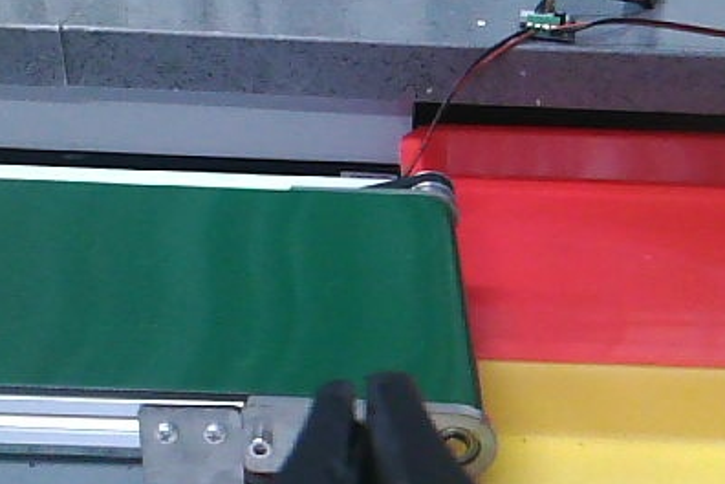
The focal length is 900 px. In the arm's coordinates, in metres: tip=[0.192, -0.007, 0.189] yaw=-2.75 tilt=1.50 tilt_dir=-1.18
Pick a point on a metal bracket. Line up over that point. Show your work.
Metal bracket: at (194, 472)
Where the gripper would land: below the image
Gap right in the image ≈ -0.056 m
Gap up in the image ≈ 0.142 m
Image right, in the arm's axes = (cos(yaw), sin(yaw)) = (cos(-2.75), sin(-2.75)) = (-0.924, -0.382)
Image up, in the arm's axes = (-sin(yaw), cos(yaw)) = (0.382, -0.924)
Move = gap right × image right + gap up × image up = -0.056 × (-0.924, -0.382) + 0.142 × (0.382, -0.924) = (0.106, -0.110) m
Target = tip + move = (0.192, -0.007) + (0.106, -0.110) = (0.298, -0.117) m
Distance to move = √(0.106² + (-0.110)²) = 0.153 m
Lined up already (within 0.02 m)? 0.153 ≥ 0.02, so no
